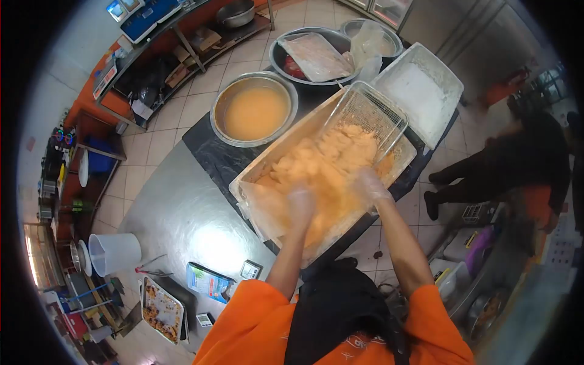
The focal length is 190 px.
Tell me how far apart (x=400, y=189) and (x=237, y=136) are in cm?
65.2

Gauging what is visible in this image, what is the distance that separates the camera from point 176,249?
643 millimetres

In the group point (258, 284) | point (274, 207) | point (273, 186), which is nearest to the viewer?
point (258, 284)

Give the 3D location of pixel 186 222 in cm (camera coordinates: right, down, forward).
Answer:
(-47.7, 13.7, 66.6)

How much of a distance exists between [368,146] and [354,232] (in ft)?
1.030

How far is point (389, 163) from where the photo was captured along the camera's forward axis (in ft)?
2.070

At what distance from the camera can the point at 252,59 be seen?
1547 mm

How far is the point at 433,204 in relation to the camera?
1439 mm

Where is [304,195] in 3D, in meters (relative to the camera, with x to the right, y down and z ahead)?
(0.008, 0.014, 0.504)

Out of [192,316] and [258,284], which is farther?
[192,316]

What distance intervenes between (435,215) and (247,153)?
66.87 inches

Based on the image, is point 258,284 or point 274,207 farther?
point 274,207

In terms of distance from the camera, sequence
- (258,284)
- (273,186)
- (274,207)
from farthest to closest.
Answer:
(273,186), (274,207), (258,284)

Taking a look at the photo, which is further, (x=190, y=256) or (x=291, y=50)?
(x=190, y=256)

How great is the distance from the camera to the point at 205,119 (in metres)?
0.718

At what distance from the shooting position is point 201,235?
0.662 meters

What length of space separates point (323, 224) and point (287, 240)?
0.659 feet

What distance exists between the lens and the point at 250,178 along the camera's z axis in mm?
574

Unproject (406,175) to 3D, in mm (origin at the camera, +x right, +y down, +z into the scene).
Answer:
(415, -58, 657)

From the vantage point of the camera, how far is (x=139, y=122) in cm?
133.6

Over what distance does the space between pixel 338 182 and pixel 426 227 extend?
1.364 m

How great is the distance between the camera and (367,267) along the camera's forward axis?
4.527 feet

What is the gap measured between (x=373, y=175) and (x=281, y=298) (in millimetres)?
372
